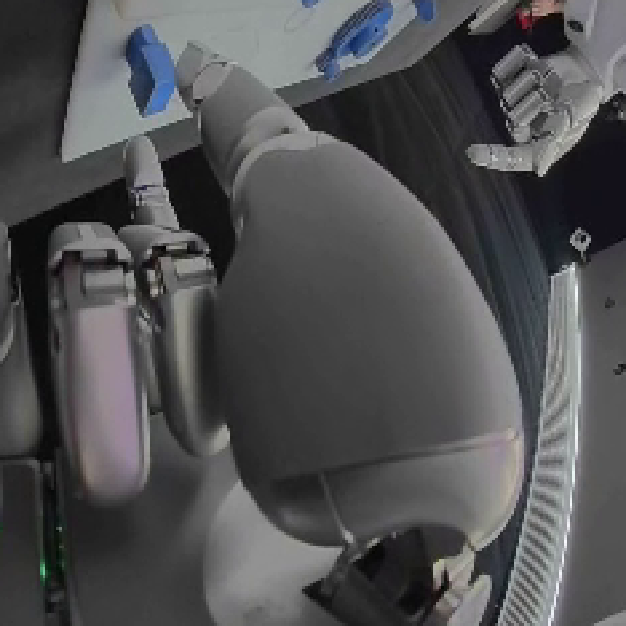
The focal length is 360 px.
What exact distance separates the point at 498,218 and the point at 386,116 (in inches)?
44.98

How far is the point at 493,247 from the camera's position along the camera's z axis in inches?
66.72

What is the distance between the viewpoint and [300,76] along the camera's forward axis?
303 millimetres

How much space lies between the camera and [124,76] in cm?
13.3

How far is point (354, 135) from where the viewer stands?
0.928m

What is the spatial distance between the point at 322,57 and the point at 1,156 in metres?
0.258

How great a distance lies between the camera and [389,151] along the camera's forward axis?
3.463 feet

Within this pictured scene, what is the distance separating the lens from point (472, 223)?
1.509 m

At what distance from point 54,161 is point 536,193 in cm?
328.4

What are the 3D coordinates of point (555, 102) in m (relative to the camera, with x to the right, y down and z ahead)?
(0.251, -0.145, 0.294)

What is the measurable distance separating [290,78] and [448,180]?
4.168 ft

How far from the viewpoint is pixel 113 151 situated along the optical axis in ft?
0.671

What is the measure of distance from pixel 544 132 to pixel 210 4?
321 mm

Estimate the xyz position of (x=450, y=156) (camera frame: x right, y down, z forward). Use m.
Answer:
(0.636, -0.523, 1.503)

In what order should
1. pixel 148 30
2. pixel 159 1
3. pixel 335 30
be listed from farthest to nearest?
pixel 335 30
pixel 148 30
pixel 159 1

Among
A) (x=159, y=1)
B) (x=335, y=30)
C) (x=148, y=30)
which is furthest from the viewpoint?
(x=335, y=30)

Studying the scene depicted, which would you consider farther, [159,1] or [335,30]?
[335,30]

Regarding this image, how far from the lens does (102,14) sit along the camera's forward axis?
91mm

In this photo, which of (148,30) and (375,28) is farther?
(375,28)

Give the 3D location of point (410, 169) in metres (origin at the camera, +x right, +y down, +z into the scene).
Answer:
(0.336, -0.365, 1.148)

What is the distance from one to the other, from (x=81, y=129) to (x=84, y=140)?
0.012 metres

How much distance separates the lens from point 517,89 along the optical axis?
1.030 ft
